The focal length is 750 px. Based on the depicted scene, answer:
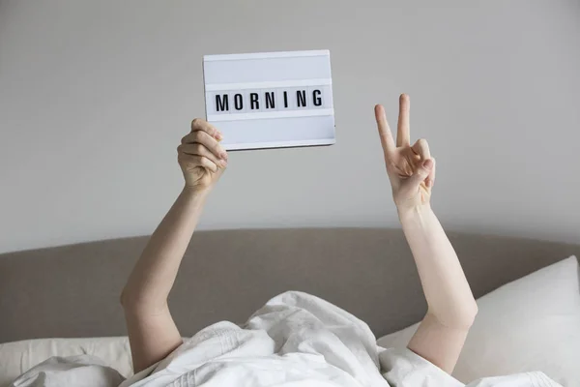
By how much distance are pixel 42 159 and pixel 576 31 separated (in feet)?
4.94

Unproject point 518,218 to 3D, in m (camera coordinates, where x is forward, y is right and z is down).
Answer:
(2.04, 0.62, 0.07)

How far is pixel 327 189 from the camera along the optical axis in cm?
208

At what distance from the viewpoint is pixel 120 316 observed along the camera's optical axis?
6.50 ft

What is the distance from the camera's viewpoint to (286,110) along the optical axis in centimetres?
143

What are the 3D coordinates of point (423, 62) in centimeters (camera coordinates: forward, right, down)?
(205, 37, -36)

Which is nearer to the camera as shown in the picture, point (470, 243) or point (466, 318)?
point (466, 318)

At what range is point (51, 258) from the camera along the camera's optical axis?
2027mm

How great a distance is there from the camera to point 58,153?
2.11 meters

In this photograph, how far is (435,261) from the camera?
4.34 feet

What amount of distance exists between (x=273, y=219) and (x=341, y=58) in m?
0.48

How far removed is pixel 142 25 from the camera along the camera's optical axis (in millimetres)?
2088

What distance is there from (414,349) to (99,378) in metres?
0.57

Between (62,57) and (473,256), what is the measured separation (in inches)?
49.1

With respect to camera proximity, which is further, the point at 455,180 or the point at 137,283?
the point at 455,180

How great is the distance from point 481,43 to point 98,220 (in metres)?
1.17

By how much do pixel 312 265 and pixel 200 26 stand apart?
2.39 feet

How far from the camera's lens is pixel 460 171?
206 centimetres

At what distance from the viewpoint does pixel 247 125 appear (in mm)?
1417

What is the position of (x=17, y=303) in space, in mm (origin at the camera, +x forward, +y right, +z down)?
(1993, -723, 292)

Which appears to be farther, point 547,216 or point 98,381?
point 547,216
